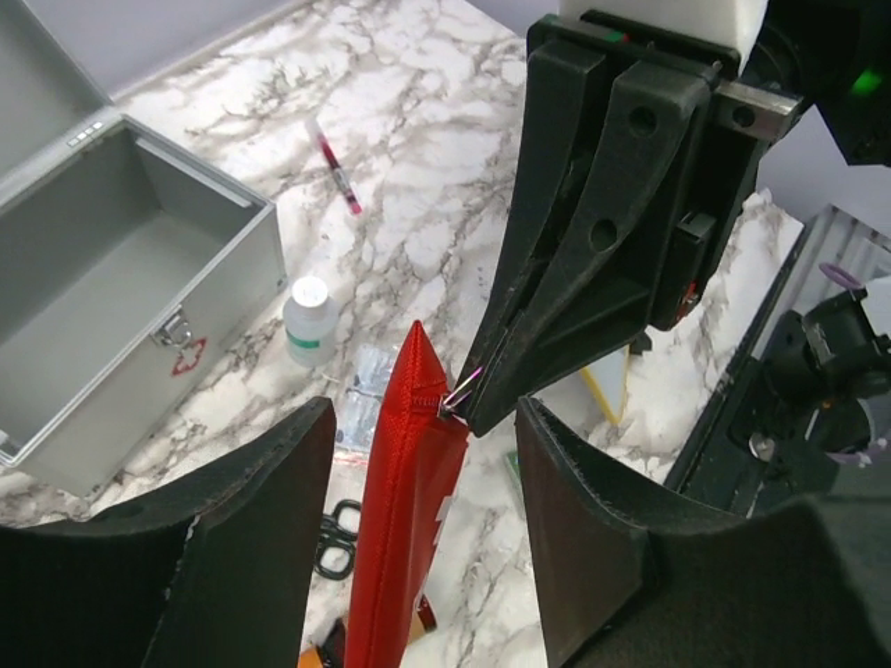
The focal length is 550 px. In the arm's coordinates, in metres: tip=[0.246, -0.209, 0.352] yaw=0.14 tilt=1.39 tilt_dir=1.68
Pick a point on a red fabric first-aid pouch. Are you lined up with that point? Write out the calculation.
Red fabric first-aid pouch: at (419, 448)
Spot straight below the gripper: (413, 444)
Offset right in the picture ≈ 0.002 m
Offset up in the picture ≈ 0.000 m
Picture right, in the arm's axes = (cos(yaw), sin(yaw)) = (cos(0.14), sin(0.14)) = (0.990, 0.140)
Picture up, in the arm's axes = (-sin(yaw), cos(yaw)) = (-0.140, 0.990)
Move = offset right × picture right + offset up × picture up = 0.002 × (0.990, 0.140) + 0.000 × (-0.140, 0.990) = (0.002, 0.000) m
New position = tip + move = (0.246, -0.209) + (0.002, 0.000) = (0.248, -0.209) m
Length of the move = √(0.002² + 0.000²) = 0.002 m
Lined up (within 0.02 m)? 0.002 < 0.02, so yes
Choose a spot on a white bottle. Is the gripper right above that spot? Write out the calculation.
White bottle: at (311, 309)
Spot straight below the gripper: (413, 444)
Offset right in the picture ≈ -0.063 m
Offset up in the picture ≈ 0.174 m
Picture right, in the arm's axes = (cos(yaw), sin(yaw)) = (cos(0.14), sin(0.14)) = (0.990, 0.140)
Picture up, in the arm's axes = (-sin(yaw), cos(yaw)) = (-0.140, 0.990)
Move = offset right × picture right + offset up × picture up = -0.063 × (0.990, 0.140) + 0.174 × (-0.140, 0.990) = (-0.087, 0.163) m
New position = tip + move = (0.246, -0.209) + (-0.087, 0.163) = (0.159, -0.046) m
Length of the move = √((-0.087)² + 0.163²) = 0.185 m
Lined up (within 0.02 m)? 0.185 ≥ 0.02, so no
